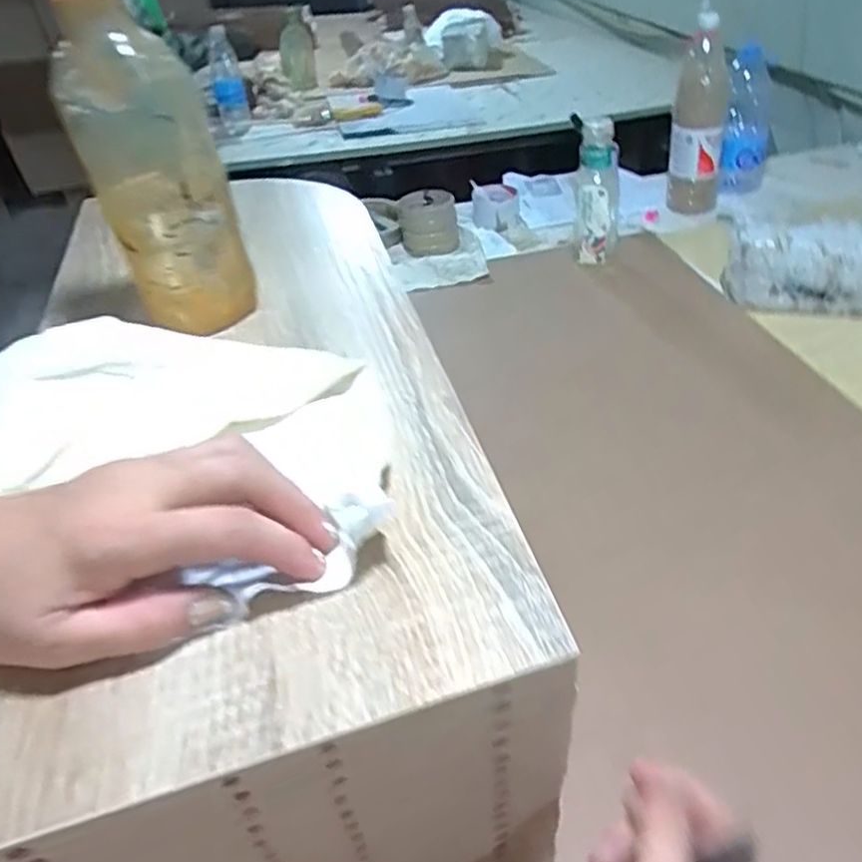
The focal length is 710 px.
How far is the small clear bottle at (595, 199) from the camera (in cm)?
104.5
